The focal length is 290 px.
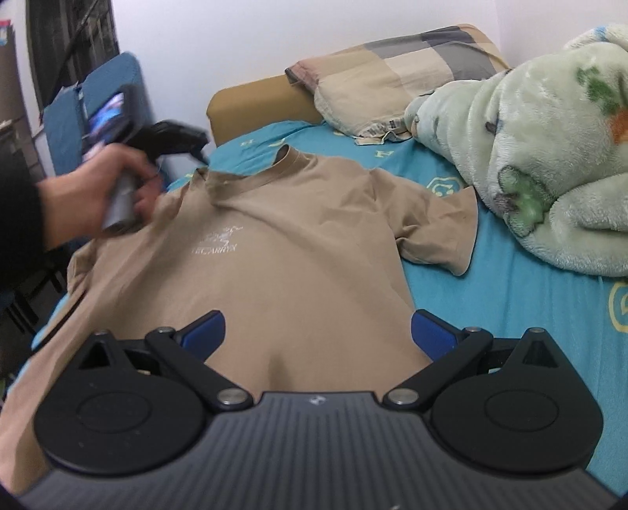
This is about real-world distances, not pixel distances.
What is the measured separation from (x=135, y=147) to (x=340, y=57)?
675 millimetres

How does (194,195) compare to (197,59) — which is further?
(197,59)

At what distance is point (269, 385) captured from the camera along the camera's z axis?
0.17 meters

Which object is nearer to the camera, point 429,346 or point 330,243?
point 429,346

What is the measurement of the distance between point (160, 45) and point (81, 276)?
105.6cm

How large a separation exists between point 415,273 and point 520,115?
0.20 meters

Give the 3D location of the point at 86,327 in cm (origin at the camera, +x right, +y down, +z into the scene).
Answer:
(-26.4, 9.9, 24.3)

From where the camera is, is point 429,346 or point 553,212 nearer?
point 429,346

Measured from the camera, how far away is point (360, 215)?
1.050 ft

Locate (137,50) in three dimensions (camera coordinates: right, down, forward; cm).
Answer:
(-78.2, -82.4, 87.3)

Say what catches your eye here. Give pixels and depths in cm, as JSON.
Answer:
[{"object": "turquoise bed sheet", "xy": [522, 314], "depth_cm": 20.5}, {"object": "fluffy pale green blanket", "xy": [541, 165], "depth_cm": 21.5}, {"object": "tan headboard", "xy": [258, 102], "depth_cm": 86.8}, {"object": "checked pillow", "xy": [397, 74], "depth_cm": 66.5}, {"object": "tan T-shirt", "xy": [290, 251], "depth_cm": 29.5}]

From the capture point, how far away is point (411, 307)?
219mm

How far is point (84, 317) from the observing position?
0.844 feet

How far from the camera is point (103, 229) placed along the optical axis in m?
0.23

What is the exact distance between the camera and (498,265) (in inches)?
10.22

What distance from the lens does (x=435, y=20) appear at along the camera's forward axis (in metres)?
0.76

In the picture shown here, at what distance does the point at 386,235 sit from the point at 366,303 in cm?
8.1

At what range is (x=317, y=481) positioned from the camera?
0.111 feet
